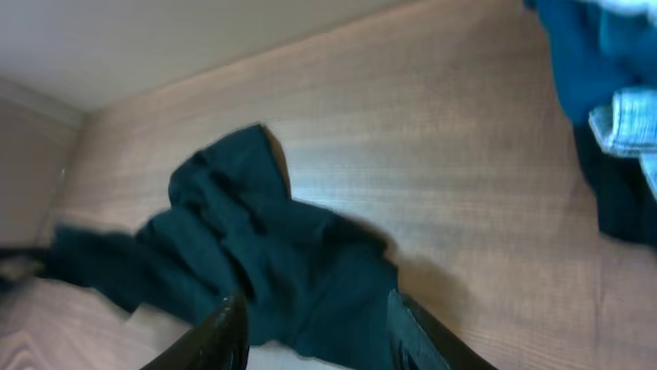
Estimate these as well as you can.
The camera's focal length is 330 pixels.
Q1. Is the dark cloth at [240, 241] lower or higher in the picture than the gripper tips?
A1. higher

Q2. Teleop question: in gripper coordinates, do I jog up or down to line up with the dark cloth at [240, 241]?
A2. down

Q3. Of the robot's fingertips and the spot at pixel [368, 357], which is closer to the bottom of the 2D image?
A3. the spot at pixel [368, 357]

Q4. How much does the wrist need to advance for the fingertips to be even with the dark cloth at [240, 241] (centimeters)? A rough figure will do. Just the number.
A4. 26

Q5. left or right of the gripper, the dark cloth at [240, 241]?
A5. left

